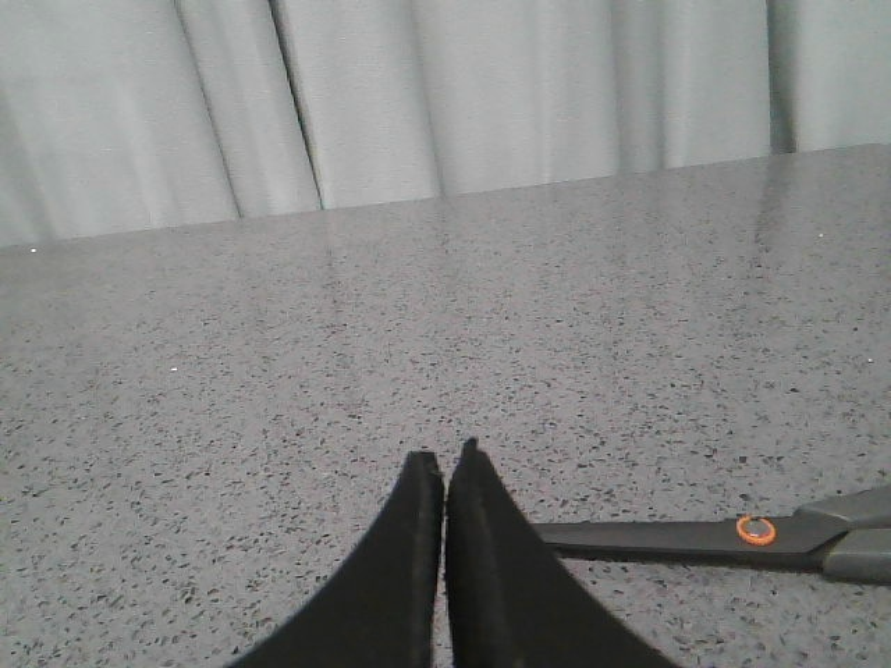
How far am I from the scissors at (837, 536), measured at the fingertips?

14.2 cm.

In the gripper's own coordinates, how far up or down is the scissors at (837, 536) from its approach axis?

5.9 cm down.

